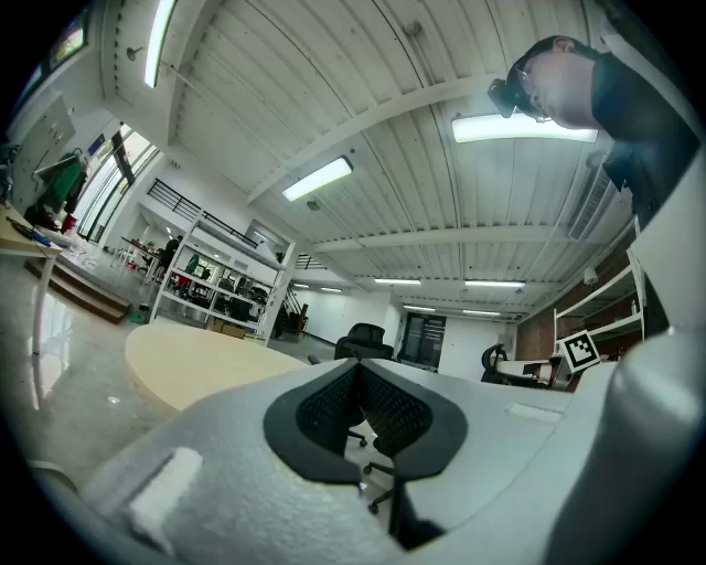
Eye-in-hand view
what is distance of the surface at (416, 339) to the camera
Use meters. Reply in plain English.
The surface at (416, 339) sits 5.363 meters from the camera.
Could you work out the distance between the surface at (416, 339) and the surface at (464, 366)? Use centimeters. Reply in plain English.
The surface at (416, 339) and the surface at (464, 366) sit about 195.1 centimeters from each other.
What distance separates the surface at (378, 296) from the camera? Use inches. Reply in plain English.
The surface at (378, 296) has a depth from the camera of 202.8 inches.
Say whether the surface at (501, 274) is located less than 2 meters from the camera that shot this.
No
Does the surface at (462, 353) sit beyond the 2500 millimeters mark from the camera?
Yes
